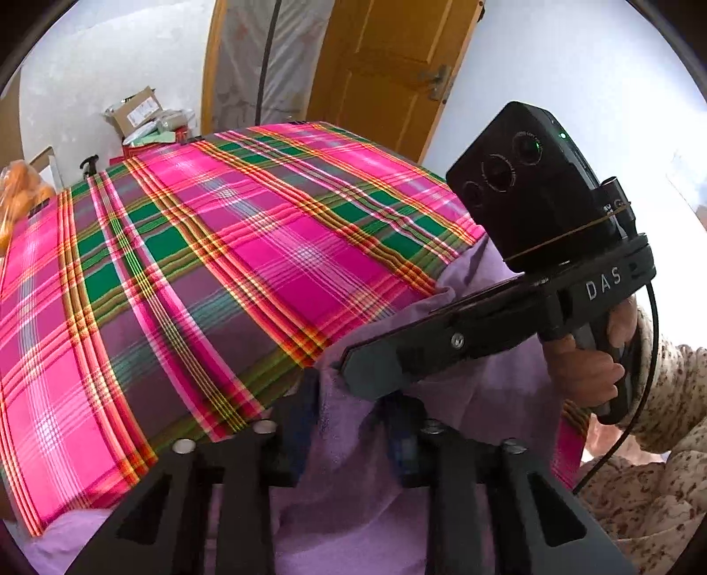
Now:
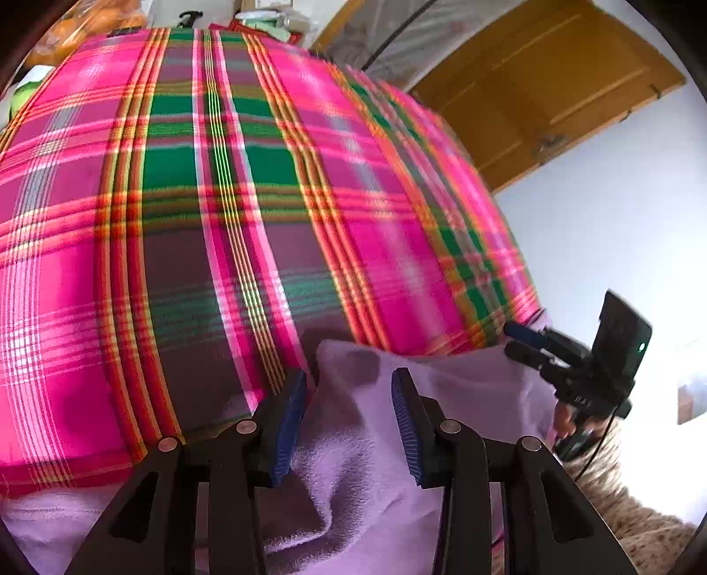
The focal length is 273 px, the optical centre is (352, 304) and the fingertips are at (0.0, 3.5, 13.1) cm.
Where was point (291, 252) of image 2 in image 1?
[194, 291]
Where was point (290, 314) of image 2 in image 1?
[202, 332]
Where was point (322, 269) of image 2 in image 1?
[219, 290]
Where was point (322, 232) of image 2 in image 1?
[214, 266]
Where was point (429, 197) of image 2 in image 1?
[316, 190]
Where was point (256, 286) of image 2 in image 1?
[173, 325]
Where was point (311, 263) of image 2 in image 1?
[210, 291]
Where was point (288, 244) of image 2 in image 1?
[190, 287]
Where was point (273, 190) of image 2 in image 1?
[170, 259]
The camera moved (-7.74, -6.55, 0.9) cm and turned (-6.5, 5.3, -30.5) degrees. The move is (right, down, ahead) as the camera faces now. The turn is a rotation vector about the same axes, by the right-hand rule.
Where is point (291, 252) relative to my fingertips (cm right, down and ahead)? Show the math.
Match in image 1: (194, 291)
Lens distortion: too large to triangulate
Depth ≈ 16.5 cm
Right of the camera = (x − centre x) × depth / focal length = (291 − 352) × 16.5 / 273 = -3.7 cm
Down from the camera = (y − centre y) × depth / focal length = (252 − 304) × 16.5 / 273 = -3.1 cm
From the fingertips = (right, down, depth) − fingertips = (-3.7, -3.1, 16.5) − (0.0, 3.5, 13.1) = (-3.7, -6.6, 3.4) cm
Between the fingers? no
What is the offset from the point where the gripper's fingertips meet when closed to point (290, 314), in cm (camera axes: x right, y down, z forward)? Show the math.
Match in image 1: (202, 332)
Lens distortion: too large to triangulate
Depth ≈ 15.2 cm
Right of the camera = (x − centre x) × depth / focal length = (290 − 352) × 15.2 / 273 = -3.5 cm
Down from the camera = (y − centre y) × depth / focal length = (314 − 304) × 15.2 / 273 = 0.6 cm
From the fingertips = (right, down, depth) − fingertips = (-3.5, 0.6, 15.2) − (0.0, 3.5, 13.1) = (-3.5, -2.9, 2.1) cm
Between the fingers? no
